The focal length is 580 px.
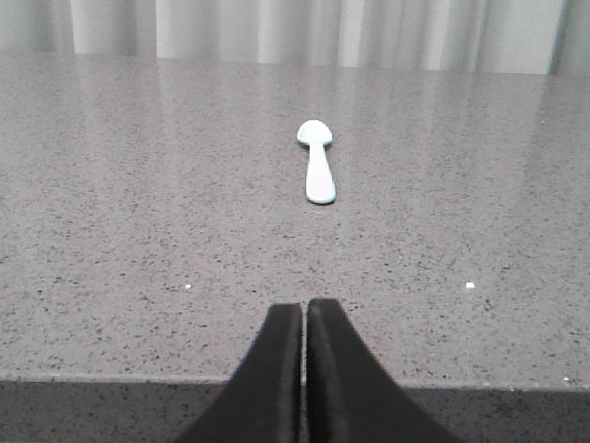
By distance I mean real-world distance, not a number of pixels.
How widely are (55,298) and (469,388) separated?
21.2cm

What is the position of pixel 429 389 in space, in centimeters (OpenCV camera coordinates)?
(6.0, 7.6, 27.1)

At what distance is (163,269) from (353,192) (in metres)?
0.171

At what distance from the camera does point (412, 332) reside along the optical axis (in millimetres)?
303

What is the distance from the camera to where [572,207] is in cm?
44.5

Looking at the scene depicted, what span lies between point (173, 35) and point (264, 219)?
53.0 centimetres

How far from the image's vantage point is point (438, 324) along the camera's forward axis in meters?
0.310

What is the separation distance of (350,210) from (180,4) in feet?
1.764

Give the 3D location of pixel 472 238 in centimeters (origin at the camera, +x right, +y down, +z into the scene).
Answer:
(11.8, 1.1, 39.5)

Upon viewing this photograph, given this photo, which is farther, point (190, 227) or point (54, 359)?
point (190, 227)

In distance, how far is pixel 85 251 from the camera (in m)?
0.359

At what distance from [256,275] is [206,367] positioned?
0.080 metres

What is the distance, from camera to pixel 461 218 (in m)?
0.420

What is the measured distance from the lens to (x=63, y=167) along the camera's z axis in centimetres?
46.9

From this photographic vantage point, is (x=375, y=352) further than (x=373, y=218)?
No

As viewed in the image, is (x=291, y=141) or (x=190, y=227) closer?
(x=190, y=227)

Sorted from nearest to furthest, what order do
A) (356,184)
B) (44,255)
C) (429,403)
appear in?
(429,403) → (44,255) → (356,184)

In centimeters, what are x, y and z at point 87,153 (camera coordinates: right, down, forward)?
(-17.4, -5.7, 49.8)

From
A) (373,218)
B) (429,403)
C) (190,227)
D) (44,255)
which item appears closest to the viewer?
(429,403)

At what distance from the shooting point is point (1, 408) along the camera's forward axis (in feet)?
0.891

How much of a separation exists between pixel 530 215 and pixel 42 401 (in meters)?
0.337

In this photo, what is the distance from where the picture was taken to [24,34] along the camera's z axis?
85.9 cm

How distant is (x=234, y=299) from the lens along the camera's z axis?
32.1 cm
